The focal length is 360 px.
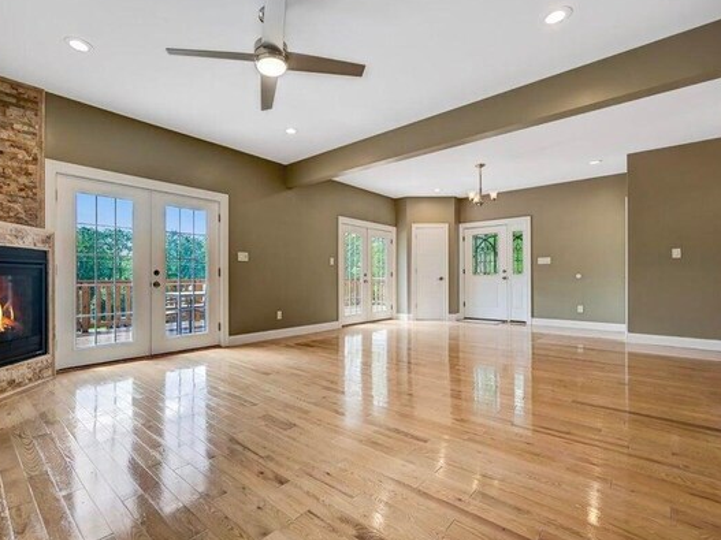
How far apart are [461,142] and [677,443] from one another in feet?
10.3

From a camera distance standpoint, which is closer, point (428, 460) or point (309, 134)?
point (428, 460)

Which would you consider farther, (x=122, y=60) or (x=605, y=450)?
(x=122, y=60)

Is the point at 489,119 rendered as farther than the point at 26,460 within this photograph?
Yes

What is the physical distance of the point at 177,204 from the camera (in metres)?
4.51

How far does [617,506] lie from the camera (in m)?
1.70

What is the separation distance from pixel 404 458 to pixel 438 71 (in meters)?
3.16

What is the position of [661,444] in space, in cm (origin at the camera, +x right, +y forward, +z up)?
(181, 235, -107)

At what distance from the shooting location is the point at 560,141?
5.13m

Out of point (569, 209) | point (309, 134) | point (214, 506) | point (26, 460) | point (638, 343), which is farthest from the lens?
point (569, 209)

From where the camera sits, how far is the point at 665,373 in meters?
3.97

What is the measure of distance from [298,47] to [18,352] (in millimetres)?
3643

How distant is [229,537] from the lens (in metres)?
1.37

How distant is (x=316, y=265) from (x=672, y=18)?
5.19 m

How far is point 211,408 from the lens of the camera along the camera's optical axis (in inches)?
107

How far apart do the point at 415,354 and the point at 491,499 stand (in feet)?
9.97

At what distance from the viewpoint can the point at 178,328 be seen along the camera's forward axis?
457 centimetres

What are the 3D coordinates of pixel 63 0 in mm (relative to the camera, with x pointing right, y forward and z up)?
(-2010, 2239, 1822)

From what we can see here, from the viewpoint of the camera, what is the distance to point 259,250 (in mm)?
5532

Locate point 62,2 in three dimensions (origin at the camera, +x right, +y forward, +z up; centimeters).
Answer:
(-203, 225, 182)

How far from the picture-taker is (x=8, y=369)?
112 inches

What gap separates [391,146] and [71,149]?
363 centimetres

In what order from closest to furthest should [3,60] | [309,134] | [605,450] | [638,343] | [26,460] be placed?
[26,460] < [605,450] < [3,60] < [309,134] < [638,343]
